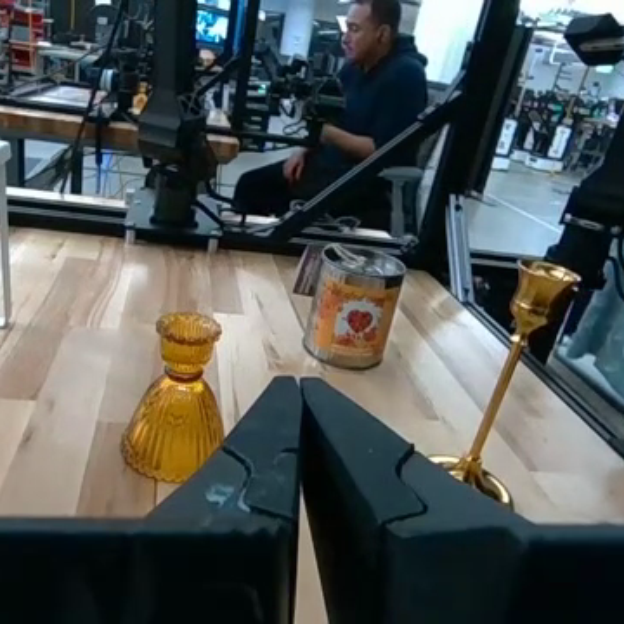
the gold candle stick holder at (546,279) vs the orange label closest: the gold candle stick holder
true width of the orange label: 6.3 centimeters
the orange label at (354,309) → the gold candle stick holder at (546,279) length: 20.1 centimeters
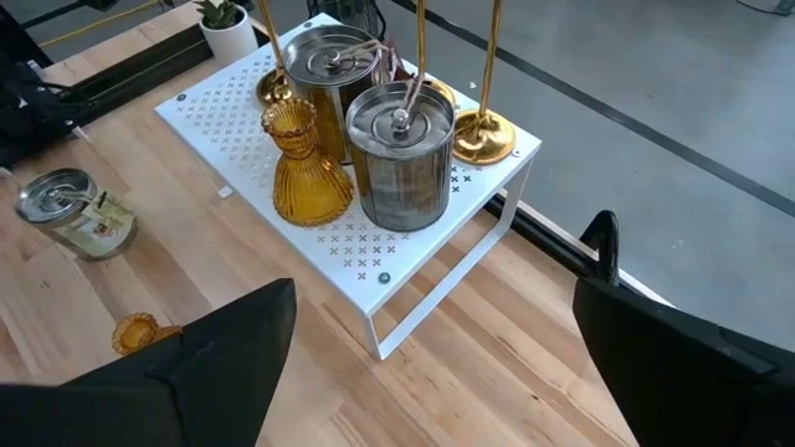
true width of the silver tin at (401,159): 6.7 centimeters
